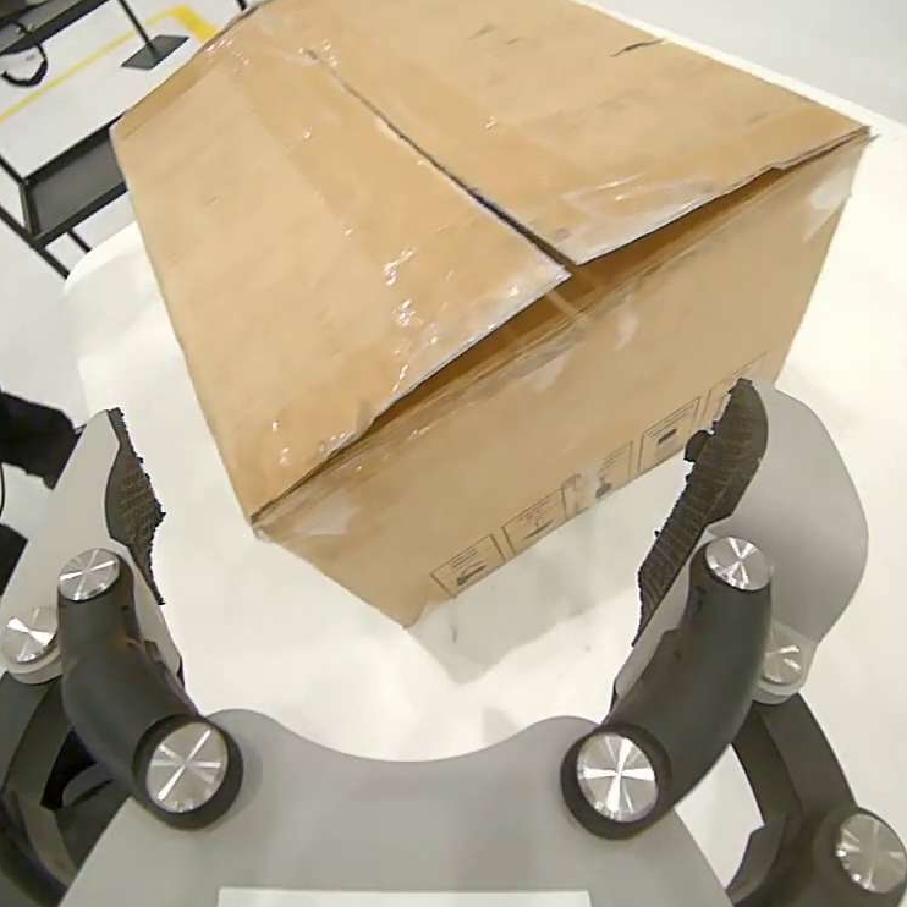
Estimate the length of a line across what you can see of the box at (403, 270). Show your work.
True size ≈ 24.4 cm
Edge pixels: (201, 401), (724, 65)
Apparent size = √((724 - 201)² + (401 - 65)²) = 622 px
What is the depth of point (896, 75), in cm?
122.5
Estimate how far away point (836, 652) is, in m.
0.25
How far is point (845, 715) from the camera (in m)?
0.24
